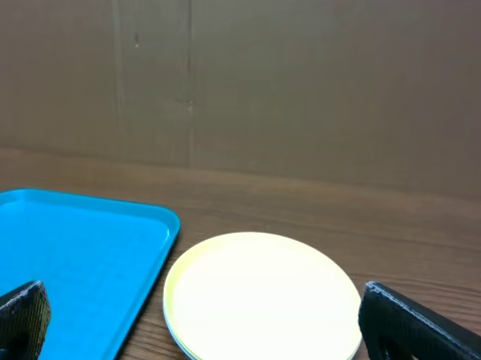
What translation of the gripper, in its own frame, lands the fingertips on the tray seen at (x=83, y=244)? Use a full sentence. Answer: The TCP reaches the tray seen at (x=83, y=244) after a tool-frame translation of 155 millimetres to the left, 178 millimetres down and 272 millimetres forward.
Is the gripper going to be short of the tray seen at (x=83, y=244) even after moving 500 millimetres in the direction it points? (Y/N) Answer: N.
